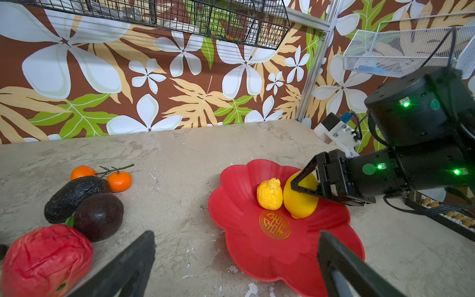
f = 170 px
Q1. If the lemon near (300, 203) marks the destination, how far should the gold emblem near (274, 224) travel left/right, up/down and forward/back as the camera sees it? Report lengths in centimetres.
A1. 4.9 cm to the right / 3.8 cm up / 0.4 cm back

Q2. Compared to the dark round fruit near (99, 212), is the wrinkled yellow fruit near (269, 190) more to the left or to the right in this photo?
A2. right

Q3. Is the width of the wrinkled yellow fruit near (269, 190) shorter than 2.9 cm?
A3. no

